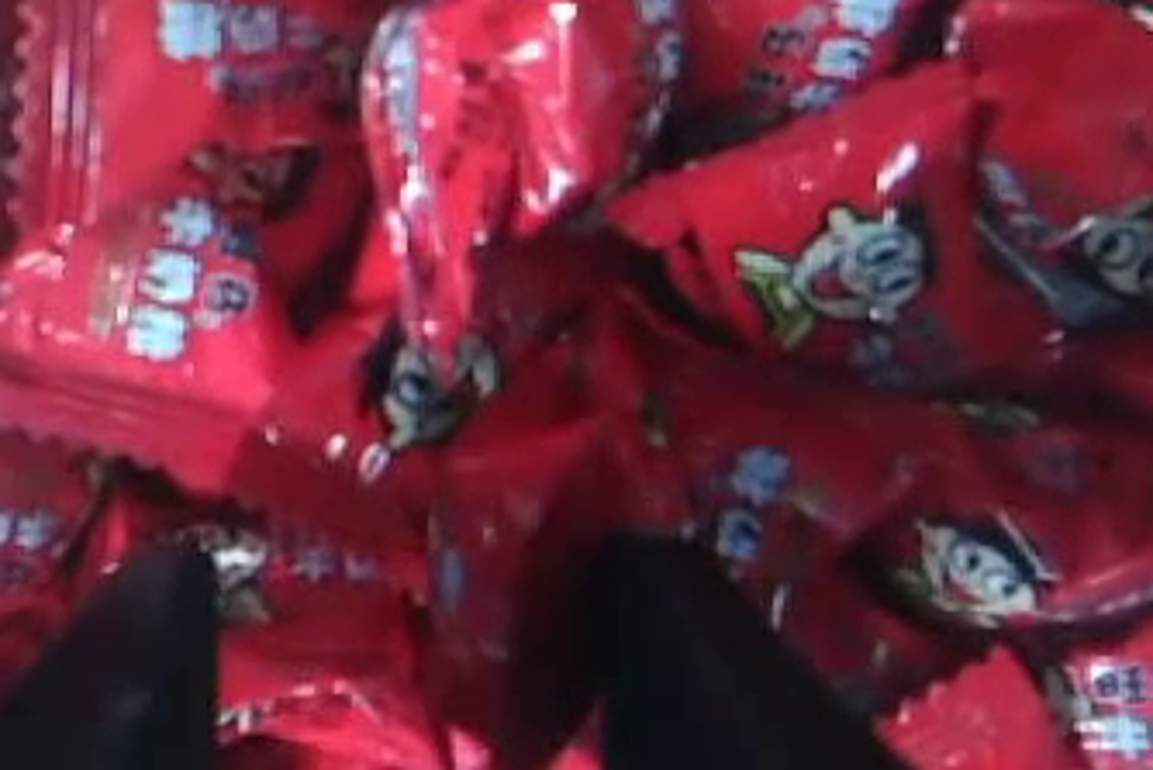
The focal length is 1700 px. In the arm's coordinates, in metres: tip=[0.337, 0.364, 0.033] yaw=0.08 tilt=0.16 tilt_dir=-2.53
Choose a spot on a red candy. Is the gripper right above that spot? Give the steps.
Red candy: pixel (809, 1)
Going straight down, the gripper lands at: (417, 637)
Offset right in the image: about 0.024 m
Offset up in the image: about 0.040 m
Image right, in the arm's axes = (cos(yaw), sin(yaw)) = (cos(0.08), sin(0.08)) = (0.997, 0.080)
Image up, in the arm's axes = (-sin(yaw), cos(yaw)) = (-0.080, 0.997)
Move = offset right * image right + offset up * image up = 0.024 * (0.997, 0.080) + 0.040 * (-0.080, 0.997) = (0.021, 0.042) m
Target = tip + move = (0.337, 0.364) + (0.021, 0.042) = (0.358, 0.406) m
Length of the move = sqrt(0.021^2 + 0.042^2) = 0.047 m
Lined up (within 0.02 m)? 0.047 >= 0.02, so no
